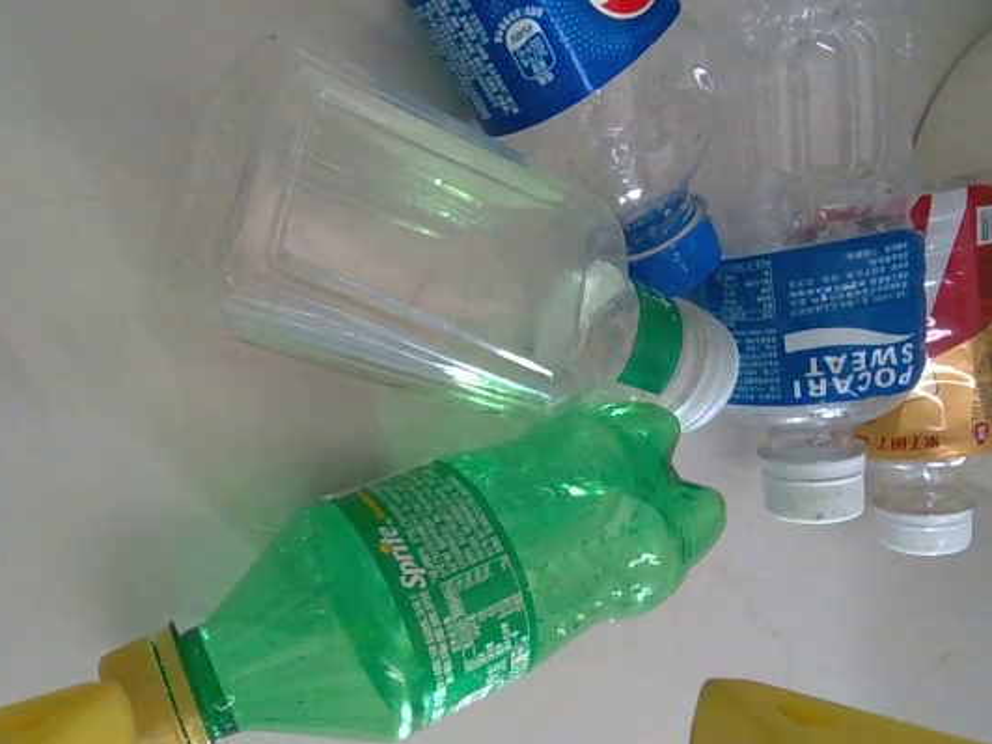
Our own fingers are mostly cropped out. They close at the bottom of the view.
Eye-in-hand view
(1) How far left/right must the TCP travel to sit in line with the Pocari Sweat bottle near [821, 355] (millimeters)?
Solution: right 117 millimeters
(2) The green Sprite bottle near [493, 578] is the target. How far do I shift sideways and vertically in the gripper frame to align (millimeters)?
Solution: right 19 millimeters, down 25 millimeters
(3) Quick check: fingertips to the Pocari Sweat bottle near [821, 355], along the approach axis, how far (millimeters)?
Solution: approximately 129 millimeters
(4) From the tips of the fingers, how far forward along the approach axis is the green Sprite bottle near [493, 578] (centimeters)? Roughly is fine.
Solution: approximately 7 centimeters
